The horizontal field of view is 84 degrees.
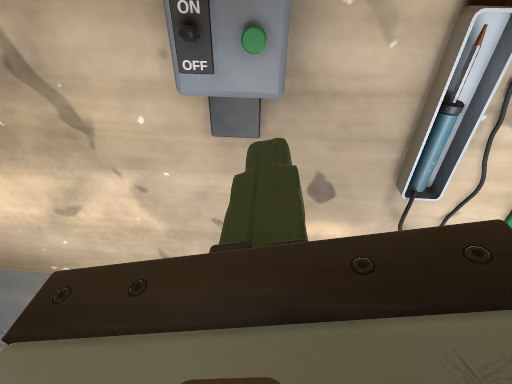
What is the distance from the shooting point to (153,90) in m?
0.338

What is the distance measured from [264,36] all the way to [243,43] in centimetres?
1.9

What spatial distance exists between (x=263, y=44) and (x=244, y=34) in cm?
1.8

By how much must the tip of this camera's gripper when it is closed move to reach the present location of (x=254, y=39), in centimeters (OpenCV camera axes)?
(-0.9, -11.1, 9.3)

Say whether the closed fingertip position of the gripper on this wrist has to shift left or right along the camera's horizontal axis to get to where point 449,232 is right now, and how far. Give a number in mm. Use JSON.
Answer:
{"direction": "right", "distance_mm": 32}

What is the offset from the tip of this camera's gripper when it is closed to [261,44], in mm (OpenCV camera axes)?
(-3, -108, 94)

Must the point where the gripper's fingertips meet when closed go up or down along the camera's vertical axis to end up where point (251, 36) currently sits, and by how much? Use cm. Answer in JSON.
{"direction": "up", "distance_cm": 11.3}

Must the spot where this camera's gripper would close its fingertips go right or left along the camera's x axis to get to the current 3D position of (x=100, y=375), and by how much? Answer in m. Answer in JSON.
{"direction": "left", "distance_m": 0.035}

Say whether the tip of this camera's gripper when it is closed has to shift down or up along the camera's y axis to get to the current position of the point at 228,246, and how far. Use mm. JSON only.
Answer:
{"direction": "down", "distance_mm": 35}

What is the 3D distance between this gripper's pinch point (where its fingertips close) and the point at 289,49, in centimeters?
20.2

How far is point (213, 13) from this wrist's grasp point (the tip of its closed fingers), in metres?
0.168

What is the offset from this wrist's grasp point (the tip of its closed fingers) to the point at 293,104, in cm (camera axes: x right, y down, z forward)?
(3.6, -8.4, 18.5)

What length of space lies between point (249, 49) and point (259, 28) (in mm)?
18

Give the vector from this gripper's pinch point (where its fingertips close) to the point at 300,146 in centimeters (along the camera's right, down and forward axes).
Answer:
(4.9, -4.0, 21.7)

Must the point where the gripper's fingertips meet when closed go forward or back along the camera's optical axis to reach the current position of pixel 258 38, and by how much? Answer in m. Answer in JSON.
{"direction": "forward", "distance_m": 0.092}

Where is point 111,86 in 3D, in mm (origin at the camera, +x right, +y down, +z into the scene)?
(-171, -125, 339)

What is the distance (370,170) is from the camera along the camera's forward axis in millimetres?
382

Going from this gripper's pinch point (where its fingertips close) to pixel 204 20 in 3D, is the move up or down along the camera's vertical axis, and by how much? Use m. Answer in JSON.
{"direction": "up", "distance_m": 0.128}

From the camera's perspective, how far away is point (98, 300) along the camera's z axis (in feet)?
0.218

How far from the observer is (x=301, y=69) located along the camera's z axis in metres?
0.313
